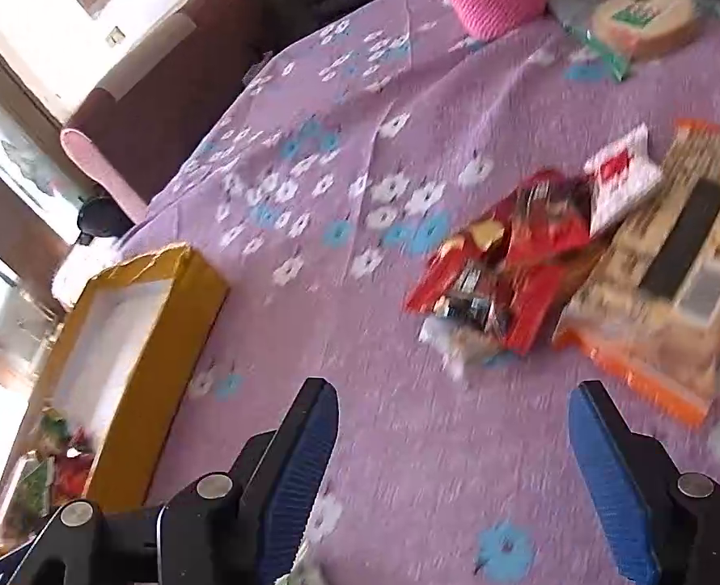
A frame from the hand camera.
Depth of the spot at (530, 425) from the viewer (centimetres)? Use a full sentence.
The depth of the spot at (530, 425) is 17.7 centimetres.

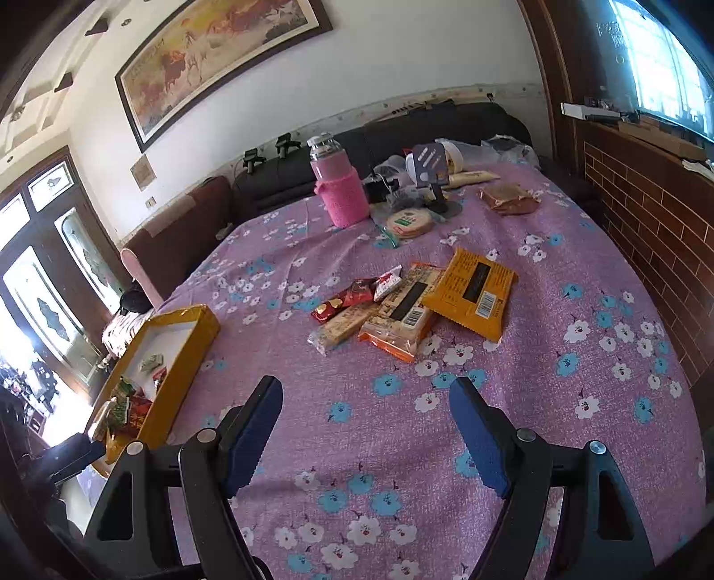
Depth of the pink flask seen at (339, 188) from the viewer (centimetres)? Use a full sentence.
The depth of the pink flask seen at (339, 188) is 46.7 centimetres.

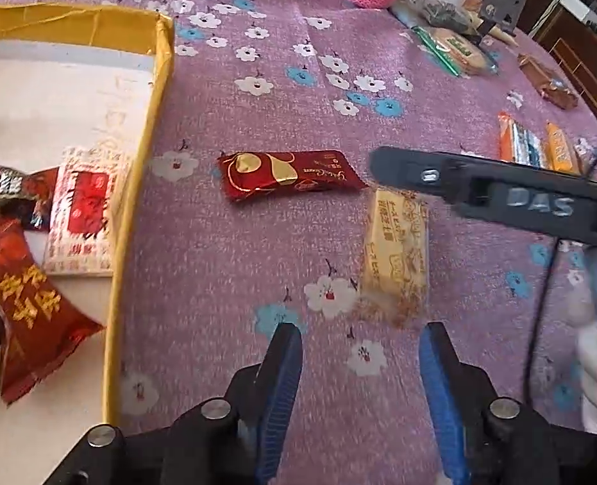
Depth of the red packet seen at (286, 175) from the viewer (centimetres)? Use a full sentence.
The depth of the red packet seen at (286, 175) is 21.2 centimetres.

